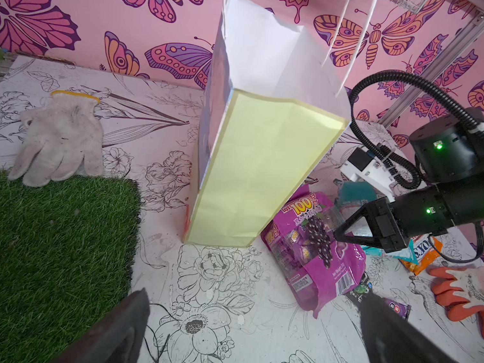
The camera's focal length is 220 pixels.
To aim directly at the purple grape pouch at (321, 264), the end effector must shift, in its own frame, down.
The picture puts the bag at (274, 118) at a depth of 0.18 m.
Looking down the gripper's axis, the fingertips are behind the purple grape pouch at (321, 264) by 0.18 m.
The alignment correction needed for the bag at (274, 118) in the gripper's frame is 0.02 m right and 0.05 m up.
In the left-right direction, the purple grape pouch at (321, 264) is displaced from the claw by 0.11 m right.
